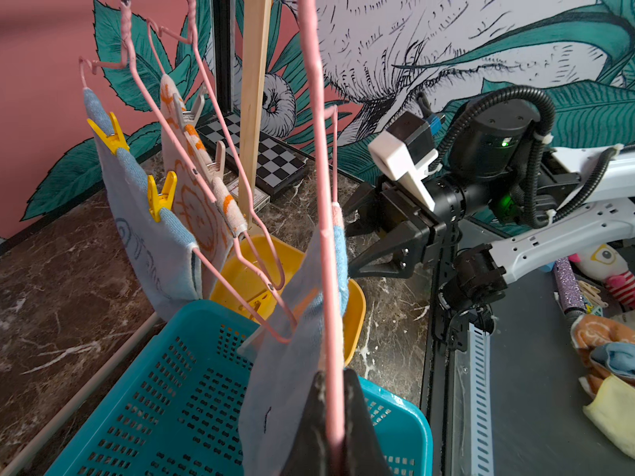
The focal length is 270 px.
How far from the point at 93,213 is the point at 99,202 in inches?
1.03

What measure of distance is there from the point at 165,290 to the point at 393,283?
0.433 metres

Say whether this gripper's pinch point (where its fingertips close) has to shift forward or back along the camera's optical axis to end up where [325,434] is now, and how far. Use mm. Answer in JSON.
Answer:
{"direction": "back", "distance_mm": 30}

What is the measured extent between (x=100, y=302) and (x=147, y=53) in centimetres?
48.1

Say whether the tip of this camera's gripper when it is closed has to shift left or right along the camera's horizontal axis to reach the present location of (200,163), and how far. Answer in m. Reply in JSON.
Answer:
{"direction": "left", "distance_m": 0.139}

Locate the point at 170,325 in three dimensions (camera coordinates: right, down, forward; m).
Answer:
(-0.181, 0.101, 0.341)

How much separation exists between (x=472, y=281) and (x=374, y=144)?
374 millimetres

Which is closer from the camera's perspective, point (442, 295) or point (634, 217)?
point (634, 217)

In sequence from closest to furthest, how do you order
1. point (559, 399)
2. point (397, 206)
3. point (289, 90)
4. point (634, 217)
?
point (397, 206) → point (634, 217) → point (559, 399) → point (289, 90)

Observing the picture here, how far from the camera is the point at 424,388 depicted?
1.546 ft

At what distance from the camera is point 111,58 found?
1.679ft

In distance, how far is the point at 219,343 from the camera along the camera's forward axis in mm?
394

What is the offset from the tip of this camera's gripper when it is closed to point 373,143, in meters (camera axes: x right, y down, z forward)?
(0.044, -0.124, 0.128)

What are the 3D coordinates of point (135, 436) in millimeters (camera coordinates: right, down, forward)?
(-210, 217, 326)

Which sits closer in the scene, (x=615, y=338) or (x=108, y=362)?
(x=108, y=362)

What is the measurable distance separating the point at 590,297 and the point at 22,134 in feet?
4.143

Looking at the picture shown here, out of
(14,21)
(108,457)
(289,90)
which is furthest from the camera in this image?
(289,90)

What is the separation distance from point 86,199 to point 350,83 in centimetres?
62.8

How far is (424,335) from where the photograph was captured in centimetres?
53.1

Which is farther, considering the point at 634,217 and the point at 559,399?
the point at 559,399

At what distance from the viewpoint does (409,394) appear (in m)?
0.460

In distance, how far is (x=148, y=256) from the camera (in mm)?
358

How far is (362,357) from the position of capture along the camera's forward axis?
1.568 ft

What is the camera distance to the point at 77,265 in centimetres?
45.6

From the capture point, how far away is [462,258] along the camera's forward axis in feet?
1.619

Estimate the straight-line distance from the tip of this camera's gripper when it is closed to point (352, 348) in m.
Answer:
0.340

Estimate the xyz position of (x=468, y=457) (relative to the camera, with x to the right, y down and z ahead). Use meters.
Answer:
(0.241, 0.328, 0.423)
